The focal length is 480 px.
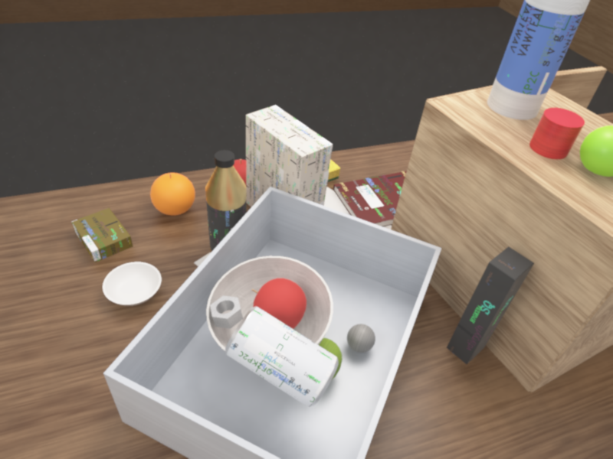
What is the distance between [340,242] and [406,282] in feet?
0.425

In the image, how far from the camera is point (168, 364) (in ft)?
2.210

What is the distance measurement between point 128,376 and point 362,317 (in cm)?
36.6

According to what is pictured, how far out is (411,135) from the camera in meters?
2.843

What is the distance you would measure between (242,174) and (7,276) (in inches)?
17.27

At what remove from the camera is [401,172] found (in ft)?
3.480

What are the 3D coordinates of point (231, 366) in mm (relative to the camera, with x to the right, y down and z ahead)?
(-108, 199, 691)

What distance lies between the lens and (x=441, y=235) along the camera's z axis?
780mm

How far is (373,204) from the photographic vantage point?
38.19 inches

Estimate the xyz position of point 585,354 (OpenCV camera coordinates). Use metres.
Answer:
(0.417, 0.188, 0.716)

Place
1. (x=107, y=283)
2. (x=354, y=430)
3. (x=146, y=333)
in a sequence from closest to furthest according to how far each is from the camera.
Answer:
(x=146, y=333), (x=354, y=430), (x=107, y=283)

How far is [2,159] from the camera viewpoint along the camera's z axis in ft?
7.733

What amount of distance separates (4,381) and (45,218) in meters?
0.337

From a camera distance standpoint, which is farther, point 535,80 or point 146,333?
point 535,80

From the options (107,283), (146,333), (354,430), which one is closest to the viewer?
(146,333)

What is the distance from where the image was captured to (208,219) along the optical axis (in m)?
0.792

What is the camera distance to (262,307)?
644 mm

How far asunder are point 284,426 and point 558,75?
0.740 metres

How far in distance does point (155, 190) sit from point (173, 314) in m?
0.321

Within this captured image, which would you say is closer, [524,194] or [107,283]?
[524,194]

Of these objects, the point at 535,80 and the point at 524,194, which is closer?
the point at 524,194

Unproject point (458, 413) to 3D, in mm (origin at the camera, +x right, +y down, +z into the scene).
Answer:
(214, 259, 672)

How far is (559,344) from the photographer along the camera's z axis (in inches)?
24.76
